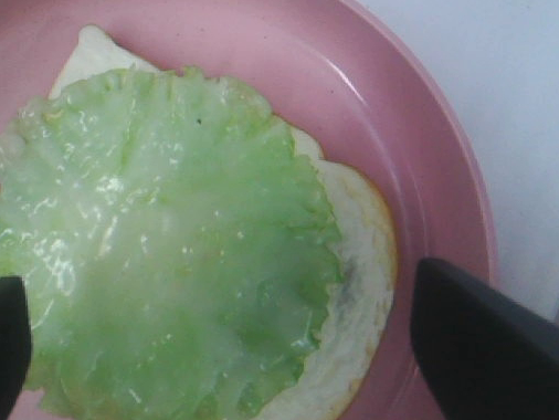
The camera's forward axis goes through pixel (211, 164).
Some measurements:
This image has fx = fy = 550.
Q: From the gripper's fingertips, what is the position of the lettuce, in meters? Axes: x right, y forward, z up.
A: (-0.016, 0.050, 0.014)
